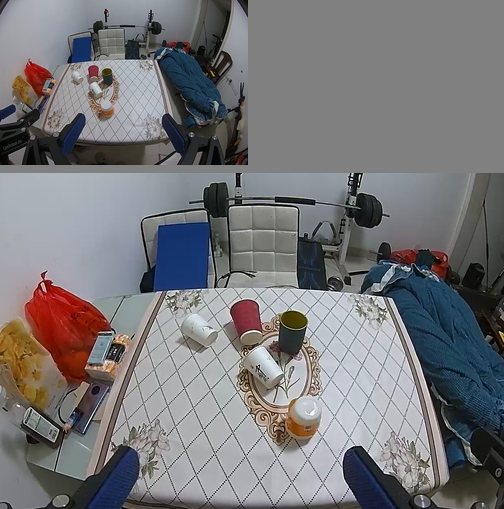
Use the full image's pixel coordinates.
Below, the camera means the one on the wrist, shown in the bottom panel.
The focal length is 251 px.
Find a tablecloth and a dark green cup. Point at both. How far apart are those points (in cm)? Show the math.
Tablecloth: pixel (340, 383), depth ≈ 62.7 cm
Dark green cup: pixel (293, 332), depth ≈ 60.6 cm
Difference across the image ≈ 18.6 cm
Depth difference = 62.7 - 60.6 = 2.1 cm
Total distance = √(difference across the image² + depth difference²) = √(18.6² + 2.1²) = 18.7 cm
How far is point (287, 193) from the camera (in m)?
1.857
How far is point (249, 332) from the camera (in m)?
0.662
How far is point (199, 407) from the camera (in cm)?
60.4
